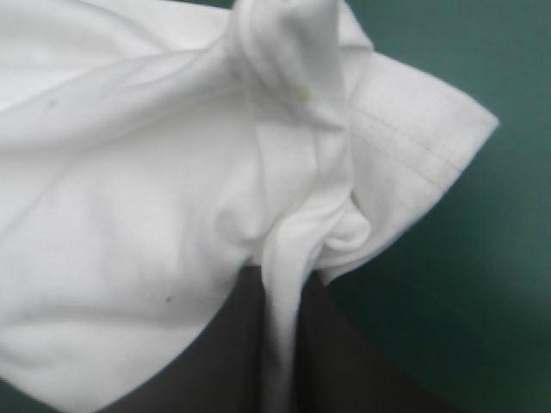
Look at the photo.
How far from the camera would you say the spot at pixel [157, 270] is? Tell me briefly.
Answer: Maybe 14.5 centimetres.
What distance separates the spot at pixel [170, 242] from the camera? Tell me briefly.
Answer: Maybe 14.7 centimetres.
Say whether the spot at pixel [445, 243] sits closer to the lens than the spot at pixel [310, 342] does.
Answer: nope
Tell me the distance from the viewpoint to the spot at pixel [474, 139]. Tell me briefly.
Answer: 12.4 centimetres.
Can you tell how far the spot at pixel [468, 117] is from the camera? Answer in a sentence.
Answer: The camera is 12.4 centimetres from the spot at pixel [468, 117].
